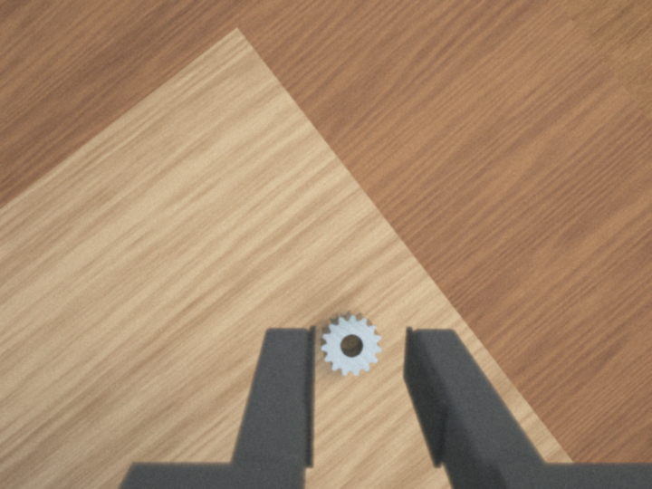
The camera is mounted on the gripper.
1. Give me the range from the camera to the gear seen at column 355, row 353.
approx. 0.204 meters
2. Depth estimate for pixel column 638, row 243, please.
approx. 0.221 meters
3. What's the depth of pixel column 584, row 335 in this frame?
approx. 0.221 meters
